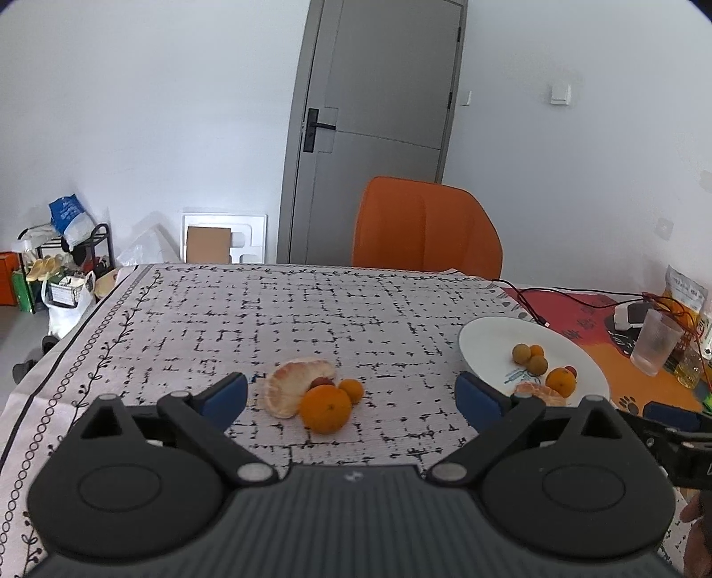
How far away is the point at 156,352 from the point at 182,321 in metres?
0.071

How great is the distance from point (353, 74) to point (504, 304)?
4.894 feet

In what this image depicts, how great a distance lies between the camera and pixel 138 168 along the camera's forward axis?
55.00 inches

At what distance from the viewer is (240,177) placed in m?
1.566

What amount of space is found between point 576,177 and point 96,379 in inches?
50.82

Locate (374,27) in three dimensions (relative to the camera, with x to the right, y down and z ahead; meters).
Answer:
(0.109, -1.430, 1.323)

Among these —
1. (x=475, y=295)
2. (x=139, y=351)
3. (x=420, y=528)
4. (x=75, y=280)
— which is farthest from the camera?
(x=75, y=280)

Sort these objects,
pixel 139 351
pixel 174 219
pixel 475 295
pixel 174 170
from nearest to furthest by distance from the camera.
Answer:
pixel 139 351 < pixel 475 295 < pixel 174 170 < pixel 174 219

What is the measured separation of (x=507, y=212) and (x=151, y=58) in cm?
191.5

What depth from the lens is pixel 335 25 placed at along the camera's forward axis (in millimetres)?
1280

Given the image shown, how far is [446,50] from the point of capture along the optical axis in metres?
1.447

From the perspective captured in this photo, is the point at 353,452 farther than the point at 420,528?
Yes

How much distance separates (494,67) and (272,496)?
178.5cm

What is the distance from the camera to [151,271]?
481mm

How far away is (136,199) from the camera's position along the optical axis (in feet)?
4.806

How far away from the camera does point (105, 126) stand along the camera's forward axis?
1.227m

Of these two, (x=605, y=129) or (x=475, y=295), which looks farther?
(x=605, y=129)

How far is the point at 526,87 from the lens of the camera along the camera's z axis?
1.044 meters

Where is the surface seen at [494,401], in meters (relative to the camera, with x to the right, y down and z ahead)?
(0.048, 0.035, 0.101)

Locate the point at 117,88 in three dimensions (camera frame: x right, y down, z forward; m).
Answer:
(-1.252, -1.108, 1.145)

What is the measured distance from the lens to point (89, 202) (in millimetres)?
1380

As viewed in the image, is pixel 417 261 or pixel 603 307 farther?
pixel 417 261

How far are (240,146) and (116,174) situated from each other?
2.413 feet
